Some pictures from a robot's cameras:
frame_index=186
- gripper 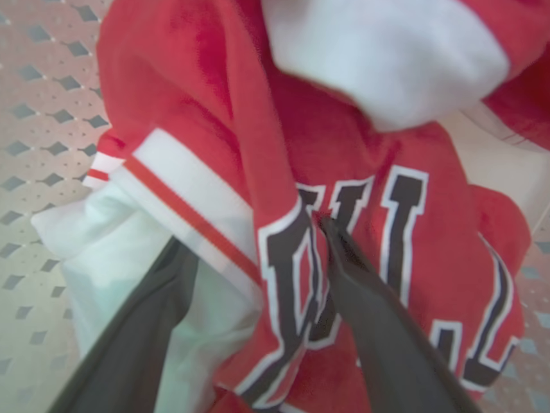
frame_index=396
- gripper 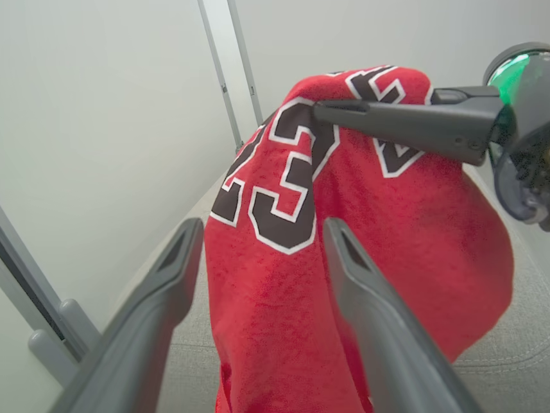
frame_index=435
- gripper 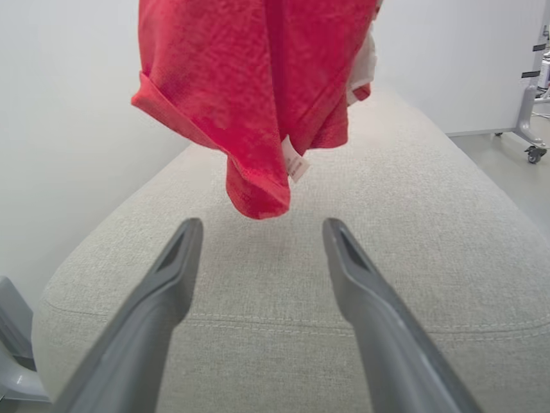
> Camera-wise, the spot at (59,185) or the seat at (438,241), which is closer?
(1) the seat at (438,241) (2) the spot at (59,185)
(1)
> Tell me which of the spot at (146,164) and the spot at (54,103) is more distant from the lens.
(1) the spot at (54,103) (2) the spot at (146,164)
(2)
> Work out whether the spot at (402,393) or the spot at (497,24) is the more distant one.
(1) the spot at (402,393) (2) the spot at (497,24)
(2)
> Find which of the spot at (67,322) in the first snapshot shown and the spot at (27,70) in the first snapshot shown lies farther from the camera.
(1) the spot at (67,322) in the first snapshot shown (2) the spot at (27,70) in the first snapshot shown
(1)
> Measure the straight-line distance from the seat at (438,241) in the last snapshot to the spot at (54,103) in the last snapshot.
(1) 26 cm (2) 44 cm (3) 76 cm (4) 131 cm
(3)
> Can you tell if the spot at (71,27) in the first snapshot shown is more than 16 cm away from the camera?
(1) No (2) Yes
(1)
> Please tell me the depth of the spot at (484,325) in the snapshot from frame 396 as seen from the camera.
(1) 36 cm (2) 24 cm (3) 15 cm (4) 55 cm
(3)
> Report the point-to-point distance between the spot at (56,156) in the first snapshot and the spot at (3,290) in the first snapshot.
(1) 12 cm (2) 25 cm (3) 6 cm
(3)
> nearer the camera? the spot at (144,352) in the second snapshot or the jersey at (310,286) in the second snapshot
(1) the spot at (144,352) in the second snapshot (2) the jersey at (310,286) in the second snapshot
(1)
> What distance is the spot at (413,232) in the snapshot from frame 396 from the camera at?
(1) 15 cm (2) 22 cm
(1)
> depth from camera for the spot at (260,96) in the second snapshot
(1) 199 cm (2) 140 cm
(2)
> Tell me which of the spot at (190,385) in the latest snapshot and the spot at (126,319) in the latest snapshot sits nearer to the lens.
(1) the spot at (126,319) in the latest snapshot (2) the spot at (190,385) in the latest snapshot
(1)
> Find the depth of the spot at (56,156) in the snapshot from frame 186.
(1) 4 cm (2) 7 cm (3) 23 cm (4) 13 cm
(4)
